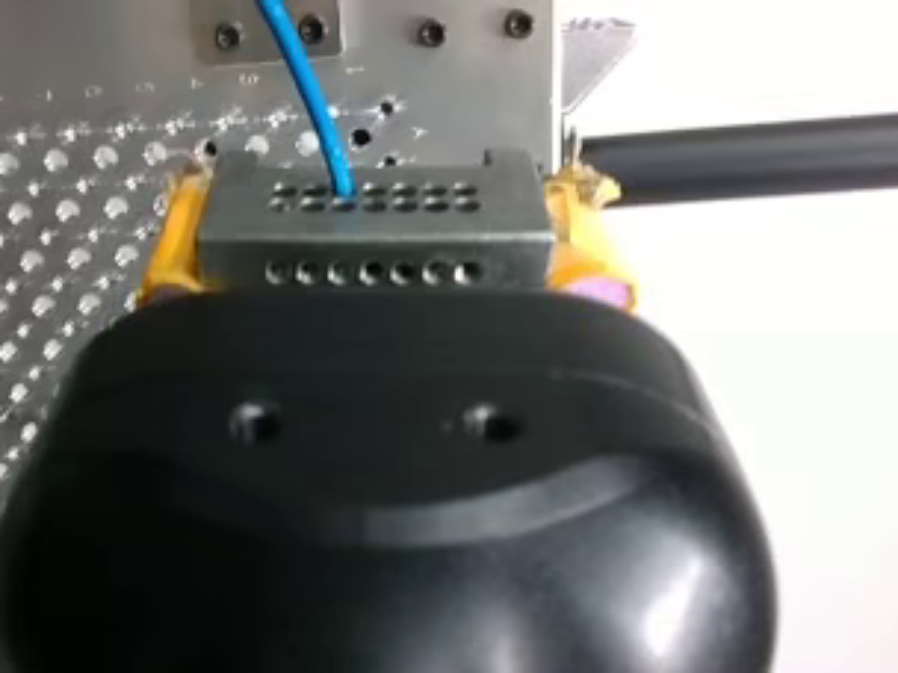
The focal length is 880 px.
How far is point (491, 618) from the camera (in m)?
0.067
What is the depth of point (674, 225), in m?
0.383
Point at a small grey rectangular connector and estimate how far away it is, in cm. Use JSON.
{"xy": [441, 228], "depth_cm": 12.0}
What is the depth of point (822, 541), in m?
0.450
